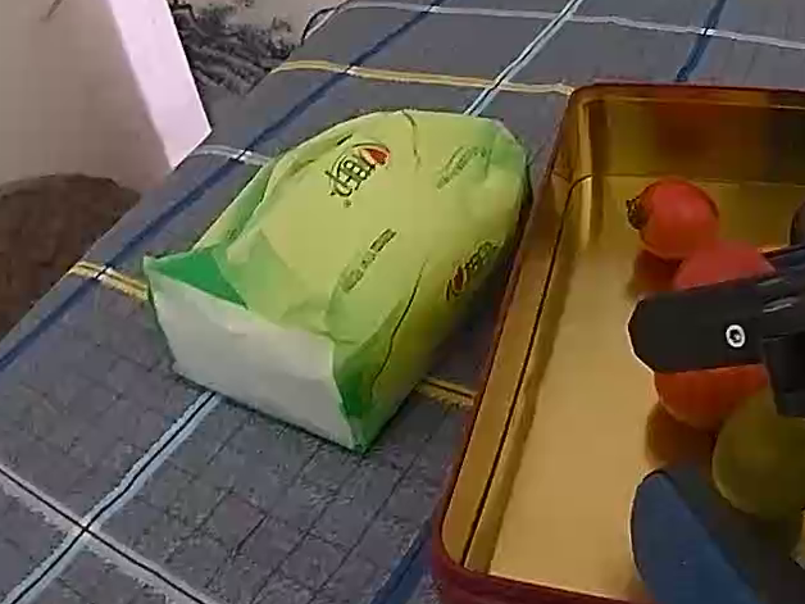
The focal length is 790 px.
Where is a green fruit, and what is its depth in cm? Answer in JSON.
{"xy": [772, 461], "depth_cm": 18.2}
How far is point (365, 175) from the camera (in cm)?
27.6
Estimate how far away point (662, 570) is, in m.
0.095
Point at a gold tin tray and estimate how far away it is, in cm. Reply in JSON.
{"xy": [565, 426], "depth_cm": 24.5}
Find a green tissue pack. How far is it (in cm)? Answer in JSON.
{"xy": [323, 293], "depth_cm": 24.6}
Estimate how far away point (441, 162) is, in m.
0.291
